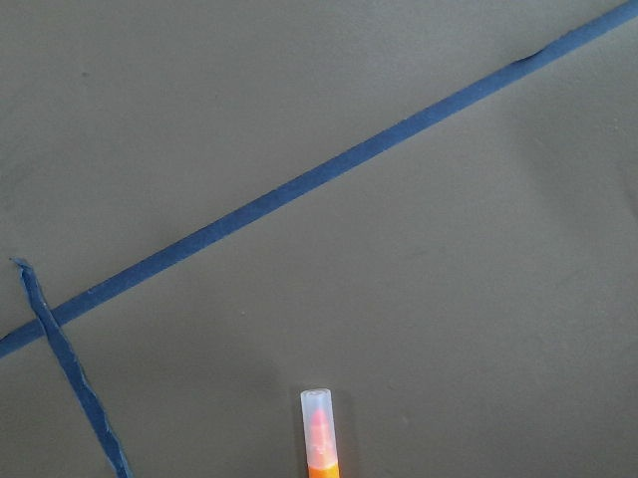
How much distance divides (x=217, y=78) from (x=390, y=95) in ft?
0.316

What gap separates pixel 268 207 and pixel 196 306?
6.6 centimetres

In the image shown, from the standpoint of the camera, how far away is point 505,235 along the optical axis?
25.5cm

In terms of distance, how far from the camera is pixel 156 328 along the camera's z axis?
247 mm

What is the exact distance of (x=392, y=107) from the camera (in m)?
0.259

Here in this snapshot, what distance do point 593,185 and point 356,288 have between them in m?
0.145

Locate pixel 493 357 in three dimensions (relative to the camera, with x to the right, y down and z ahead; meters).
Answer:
(0.094, 0.062, 0.250)

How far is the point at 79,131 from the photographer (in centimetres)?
25.3

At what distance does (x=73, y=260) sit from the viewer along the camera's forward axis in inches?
9.78

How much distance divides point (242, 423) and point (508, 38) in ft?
0.850

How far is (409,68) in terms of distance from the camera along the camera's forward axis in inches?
10.25

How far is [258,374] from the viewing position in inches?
9.71

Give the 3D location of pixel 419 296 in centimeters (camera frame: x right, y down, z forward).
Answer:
(5.4, 3.0, 25.1)

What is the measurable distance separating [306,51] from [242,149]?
0.218 ft

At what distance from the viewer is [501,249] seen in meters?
0.254

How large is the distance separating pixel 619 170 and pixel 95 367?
12.06 inches

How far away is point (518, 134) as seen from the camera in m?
0.259

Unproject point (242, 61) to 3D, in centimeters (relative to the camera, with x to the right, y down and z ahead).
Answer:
(-4.3, -10.1, 25.8)
